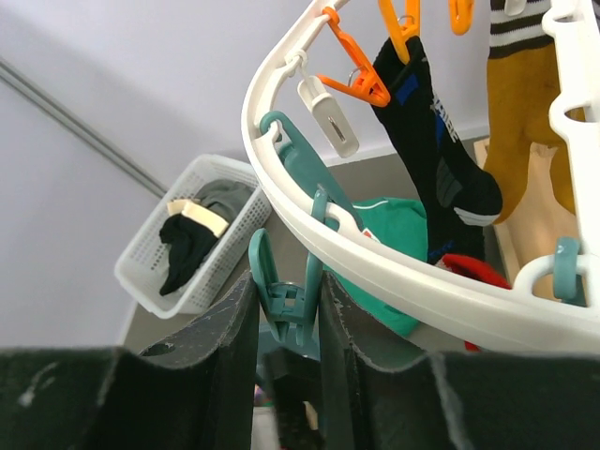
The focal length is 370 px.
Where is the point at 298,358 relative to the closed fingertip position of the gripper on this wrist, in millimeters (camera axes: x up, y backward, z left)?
(-64, -87, -3)

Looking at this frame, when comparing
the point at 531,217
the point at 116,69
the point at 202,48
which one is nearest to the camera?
the point at 531,217

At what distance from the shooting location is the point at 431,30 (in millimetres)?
557

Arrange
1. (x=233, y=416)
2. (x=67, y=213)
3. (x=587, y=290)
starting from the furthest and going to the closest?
(x=67, y=213), (x=587, y=290), (x=233, y=416)

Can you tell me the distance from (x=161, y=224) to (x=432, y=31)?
681 mm

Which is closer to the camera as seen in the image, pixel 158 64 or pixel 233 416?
pixel 233 416

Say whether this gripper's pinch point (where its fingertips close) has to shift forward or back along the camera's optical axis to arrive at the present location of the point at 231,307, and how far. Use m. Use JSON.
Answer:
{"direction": "back", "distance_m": 0.046}

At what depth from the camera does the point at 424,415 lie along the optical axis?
3.8 cm

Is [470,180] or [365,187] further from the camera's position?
[365,187]

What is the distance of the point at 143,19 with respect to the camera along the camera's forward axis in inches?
24.29

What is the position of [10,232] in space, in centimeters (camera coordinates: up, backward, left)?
(-0.8, -72.7, 58.0)

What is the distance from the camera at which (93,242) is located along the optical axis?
880 millimetres

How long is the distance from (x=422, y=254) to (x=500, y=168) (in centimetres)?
16.1

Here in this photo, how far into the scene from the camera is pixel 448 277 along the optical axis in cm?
10.1

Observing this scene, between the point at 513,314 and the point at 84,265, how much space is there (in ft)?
3.108

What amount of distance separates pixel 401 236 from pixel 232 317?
472mm

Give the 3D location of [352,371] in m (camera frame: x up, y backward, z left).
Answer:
(-0.024, -0.061, -0.009)

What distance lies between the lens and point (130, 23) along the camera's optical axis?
2.065 feet

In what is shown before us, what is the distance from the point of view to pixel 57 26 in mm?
656

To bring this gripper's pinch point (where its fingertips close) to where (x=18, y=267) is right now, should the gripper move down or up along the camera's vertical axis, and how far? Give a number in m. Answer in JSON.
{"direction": "down", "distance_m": 0.060}

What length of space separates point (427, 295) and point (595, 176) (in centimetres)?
7.9

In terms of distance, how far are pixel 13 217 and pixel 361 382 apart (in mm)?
902

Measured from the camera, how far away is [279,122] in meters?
0.170

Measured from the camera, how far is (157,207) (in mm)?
861

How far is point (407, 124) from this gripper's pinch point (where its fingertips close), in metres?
0.211

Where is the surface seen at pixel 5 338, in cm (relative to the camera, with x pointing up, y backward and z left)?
(-21.3, -69.9, 56.8)

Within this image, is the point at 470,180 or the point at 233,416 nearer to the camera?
the point at 233,416
